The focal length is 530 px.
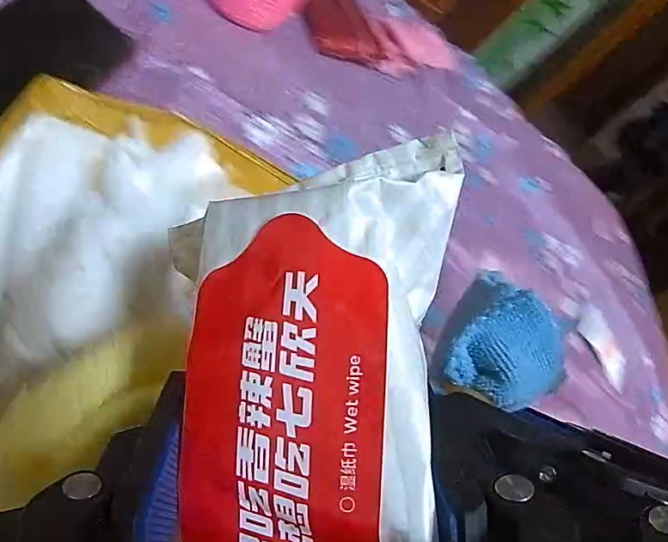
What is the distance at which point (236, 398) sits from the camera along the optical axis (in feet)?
0.281

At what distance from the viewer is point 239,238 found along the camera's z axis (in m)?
0.101

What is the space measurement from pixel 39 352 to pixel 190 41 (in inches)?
10.42

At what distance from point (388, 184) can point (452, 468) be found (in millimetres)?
54

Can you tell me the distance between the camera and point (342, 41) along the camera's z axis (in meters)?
0.448

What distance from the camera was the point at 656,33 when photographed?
12.194ft

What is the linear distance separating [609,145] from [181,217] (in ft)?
16.422

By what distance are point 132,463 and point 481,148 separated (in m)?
0.544

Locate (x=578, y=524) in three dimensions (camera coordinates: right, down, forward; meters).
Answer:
(0.037, 0.038, 0.067)

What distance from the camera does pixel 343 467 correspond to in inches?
3.11

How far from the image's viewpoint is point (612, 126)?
4315mm

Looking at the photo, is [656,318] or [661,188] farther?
[661,188]

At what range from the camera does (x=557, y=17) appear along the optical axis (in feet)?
4.100

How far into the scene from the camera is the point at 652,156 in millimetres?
2770

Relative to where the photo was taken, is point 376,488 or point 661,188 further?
point 661,188

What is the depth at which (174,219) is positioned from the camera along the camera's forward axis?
0.567 ft

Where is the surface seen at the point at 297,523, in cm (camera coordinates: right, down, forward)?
(-0.5, 4.0, 7.7)

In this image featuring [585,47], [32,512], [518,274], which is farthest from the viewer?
[585,47]

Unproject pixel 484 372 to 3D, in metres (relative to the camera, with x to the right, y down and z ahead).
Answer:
(0.044, 0.030, 0.149)

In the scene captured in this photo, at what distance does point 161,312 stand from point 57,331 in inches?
1.26

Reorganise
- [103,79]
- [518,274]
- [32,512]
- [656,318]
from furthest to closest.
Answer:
[656,318] → [518,274] → [103,79] → [32,512]

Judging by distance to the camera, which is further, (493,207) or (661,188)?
(661,188)
